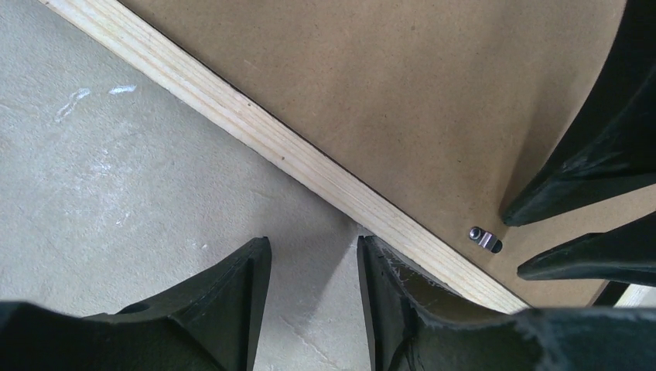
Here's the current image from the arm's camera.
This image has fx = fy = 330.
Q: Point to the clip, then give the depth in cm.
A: (485, 238), 16.2 cm
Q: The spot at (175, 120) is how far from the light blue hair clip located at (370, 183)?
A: I can't see the light blue hair clip here.
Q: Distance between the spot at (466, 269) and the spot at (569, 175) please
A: around 6.2 cm
